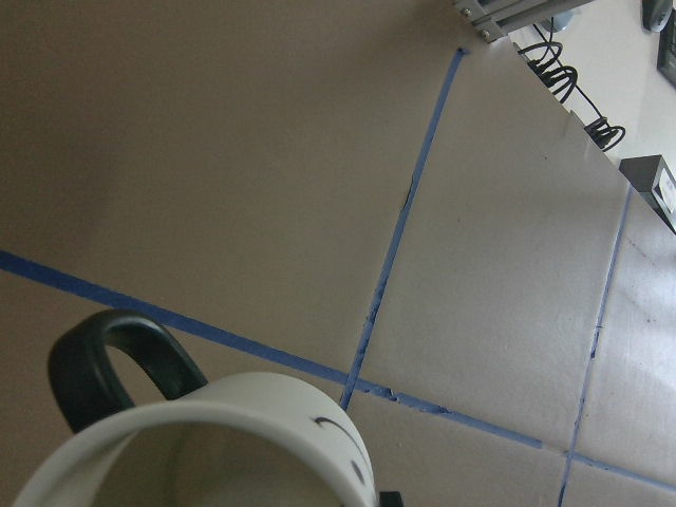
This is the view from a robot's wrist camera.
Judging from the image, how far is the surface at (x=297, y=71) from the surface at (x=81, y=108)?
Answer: 0.161 metres.
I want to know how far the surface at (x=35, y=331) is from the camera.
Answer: 0.287 metres.
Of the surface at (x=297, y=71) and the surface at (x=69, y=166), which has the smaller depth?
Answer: The surface at (x=69, y=166).
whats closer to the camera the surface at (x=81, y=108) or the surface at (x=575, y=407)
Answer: The surface at (x=81, y=108).
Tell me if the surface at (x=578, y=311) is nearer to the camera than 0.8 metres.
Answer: Yes.
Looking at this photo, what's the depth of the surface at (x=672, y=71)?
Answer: 1.022 metres.
